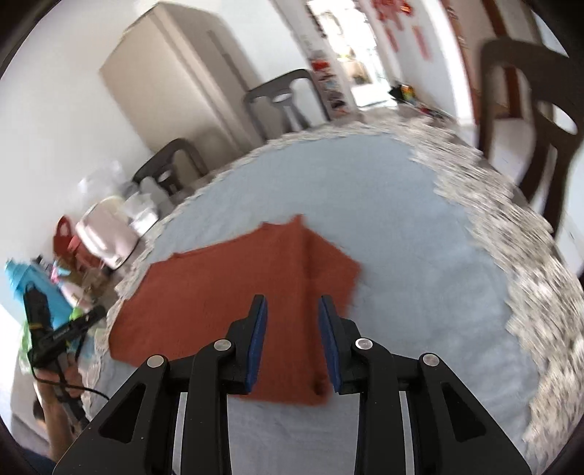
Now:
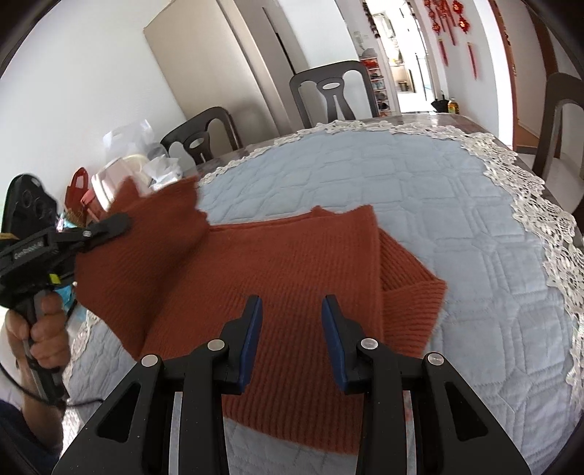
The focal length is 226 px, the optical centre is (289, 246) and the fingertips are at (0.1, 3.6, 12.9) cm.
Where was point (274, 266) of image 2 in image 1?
[234, 279]
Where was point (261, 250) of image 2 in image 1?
[223, 267]
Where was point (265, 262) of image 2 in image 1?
[227, 277]
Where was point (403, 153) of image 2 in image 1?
[343, 156]
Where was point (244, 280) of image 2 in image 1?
[212, 295]
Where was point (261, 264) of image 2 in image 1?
[224, 279]
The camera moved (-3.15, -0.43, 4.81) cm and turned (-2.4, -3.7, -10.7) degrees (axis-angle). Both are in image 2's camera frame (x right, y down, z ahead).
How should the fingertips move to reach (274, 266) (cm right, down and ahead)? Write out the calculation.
Same point in image 1: (234, 279)
Lens distortion: too large to triangulate
Depth by eye ≈ 17.3 cm
Right of the camera = (x - centre x) × depth / focal length = (274 - 289) × 17.3 / 226 = -1.1 cm
Down from the camera = (y - centre y) × depth / focal length = (266 - 246) × 17.3 / 226 = 1.5 cm
Offset = (right, down, depth) - fingertips = (-1.1, 1.5, 17.3) - (0.1, 3.6, 12.9) = (-1.2, -2.1, 4.4) cm
Is that point where the fingertips would close? no
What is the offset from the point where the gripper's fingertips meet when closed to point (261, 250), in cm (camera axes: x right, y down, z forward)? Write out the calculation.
Same point in image 1: (223, 267)
Lens distortion: too large to triangulate
Depth by eye ≈ 19.6 cm
Right of the camera = (x - centre x) × depth / focal length = (261 - 289) × 19.6 / 226 = -2.4 cm
Down from the camera = (y - centre y) × depth / focal length = (250 - 246) × 19.6 / 226 = 0.3 cm
Offset = (right, down, depth) - fingertips = (-2.4, 0.3, 19.6) - (0.1, 3.6, 12.9) = (-2.5, -3.3, 6.7) cm
Is that point where the fingertips would close? no
